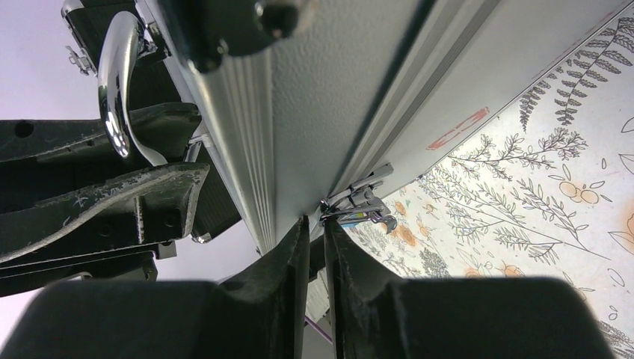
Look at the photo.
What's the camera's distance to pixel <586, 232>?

18 cm

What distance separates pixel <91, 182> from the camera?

17 cm

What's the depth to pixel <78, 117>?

71 cm

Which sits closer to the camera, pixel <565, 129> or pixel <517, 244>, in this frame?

pixel <565, 129>

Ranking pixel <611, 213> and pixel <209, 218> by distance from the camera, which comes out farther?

pixel <209, 218>

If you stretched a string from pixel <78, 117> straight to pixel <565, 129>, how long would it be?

87 cm

